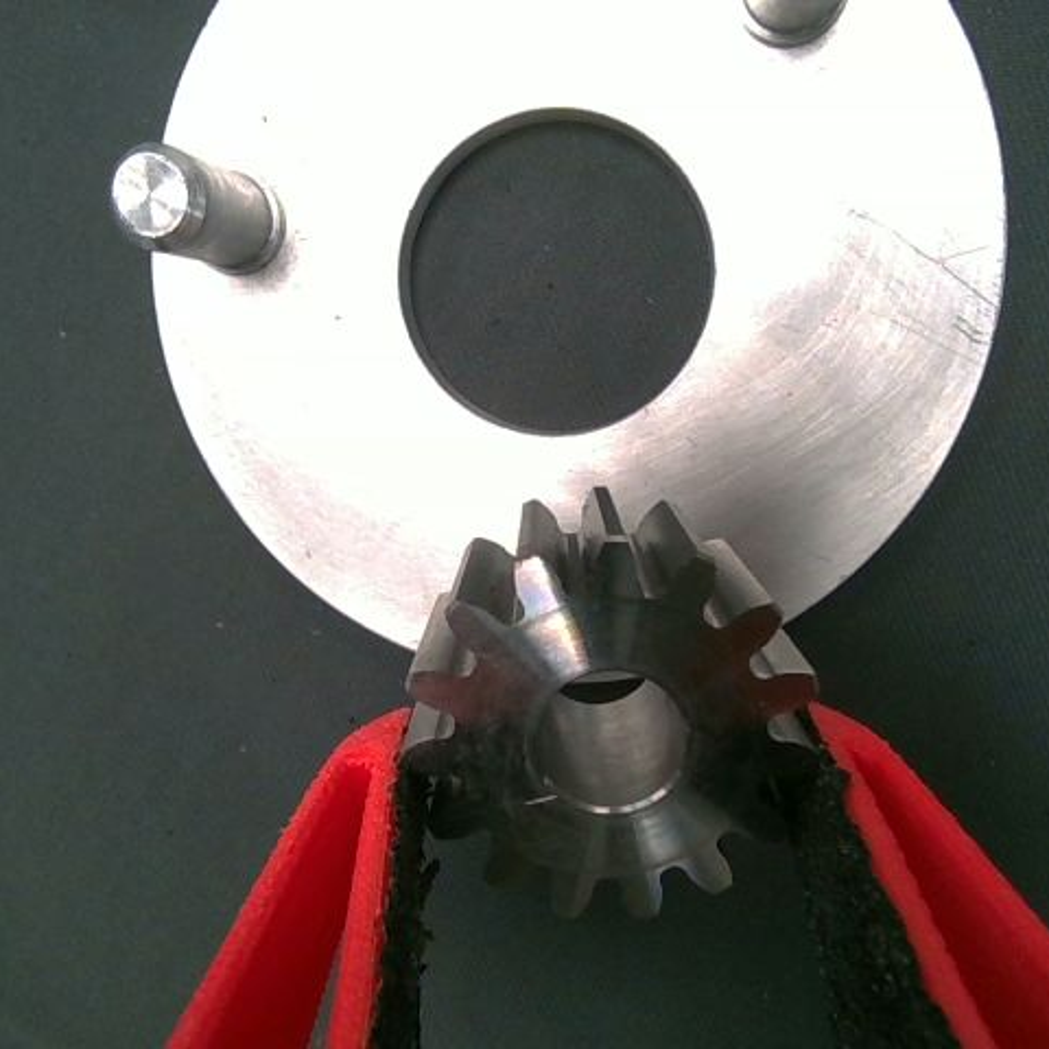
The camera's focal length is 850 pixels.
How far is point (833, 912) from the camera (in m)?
0.077
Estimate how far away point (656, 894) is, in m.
0.090
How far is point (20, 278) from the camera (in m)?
0.151
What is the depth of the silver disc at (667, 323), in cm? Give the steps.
True span ≈ 13.5 cm
Edges: (160, 323), (993, 323)
Span in the image = 993 − 160 = 833 px
Distance from the camera = focal length × true span ÷ span in the image = 850 × 13.5 ÷ 833 = 13.8 cm
